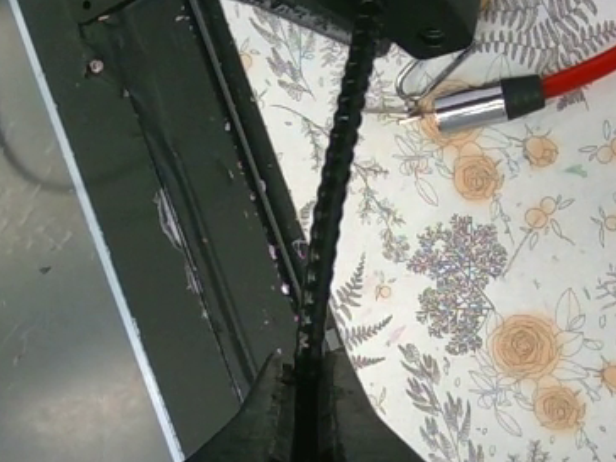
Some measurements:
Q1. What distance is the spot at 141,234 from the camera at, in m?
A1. ~0.515 meters

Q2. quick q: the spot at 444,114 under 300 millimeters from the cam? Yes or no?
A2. no

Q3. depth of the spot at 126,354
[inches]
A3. ~20.8 inches

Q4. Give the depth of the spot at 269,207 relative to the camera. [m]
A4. ~0.488 meters

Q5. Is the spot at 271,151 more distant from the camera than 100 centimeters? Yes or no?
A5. no

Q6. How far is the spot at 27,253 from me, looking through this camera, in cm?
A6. ~55.1 centimeters

